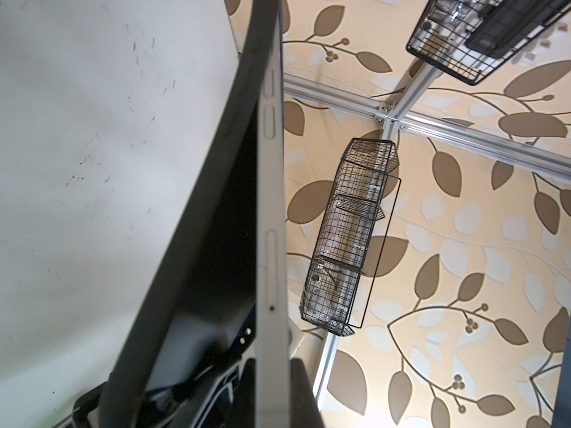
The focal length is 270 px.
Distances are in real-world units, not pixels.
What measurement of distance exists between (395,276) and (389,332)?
12.6cm

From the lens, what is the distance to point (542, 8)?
0.772 feet

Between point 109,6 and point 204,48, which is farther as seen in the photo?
point 204,48

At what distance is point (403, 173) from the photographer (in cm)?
69.7

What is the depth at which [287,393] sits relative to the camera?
0.196 feet

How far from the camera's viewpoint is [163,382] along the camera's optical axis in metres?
0.07

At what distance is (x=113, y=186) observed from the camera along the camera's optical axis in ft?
1.12

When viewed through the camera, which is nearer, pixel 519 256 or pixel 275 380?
pixel 275 380

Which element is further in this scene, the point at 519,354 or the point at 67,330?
the point at 519,354

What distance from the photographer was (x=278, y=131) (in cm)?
7.9

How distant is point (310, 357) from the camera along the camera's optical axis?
2.065ft

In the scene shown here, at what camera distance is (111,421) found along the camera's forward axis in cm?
6.3

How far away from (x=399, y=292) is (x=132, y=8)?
69.6 centimetres

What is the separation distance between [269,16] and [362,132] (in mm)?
681

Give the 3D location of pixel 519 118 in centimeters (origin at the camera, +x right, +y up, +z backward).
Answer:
(50.4, 19.2, -60.3)

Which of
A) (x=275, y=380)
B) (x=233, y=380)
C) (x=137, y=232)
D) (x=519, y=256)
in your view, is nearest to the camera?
(x=275, y=380)

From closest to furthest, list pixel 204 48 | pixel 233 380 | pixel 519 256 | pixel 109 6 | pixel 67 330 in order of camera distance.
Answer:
pixel 233 380
pixel 109 6
pixel 67 330
pixel 204 48
pixel 519 256

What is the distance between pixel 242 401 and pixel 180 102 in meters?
0.47

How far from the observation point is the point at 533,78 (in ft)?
1.66

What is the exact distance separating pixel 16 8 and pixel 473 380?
3.027 feet

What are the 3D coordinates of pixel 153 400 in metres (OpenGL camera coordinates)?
(-0.038, -0.051, -0.074)

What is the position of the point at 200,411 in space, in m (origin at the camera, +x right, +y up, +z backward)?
(-0.033, -0.071, -0.099)

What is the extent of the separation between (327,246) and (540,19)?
1.251 ft
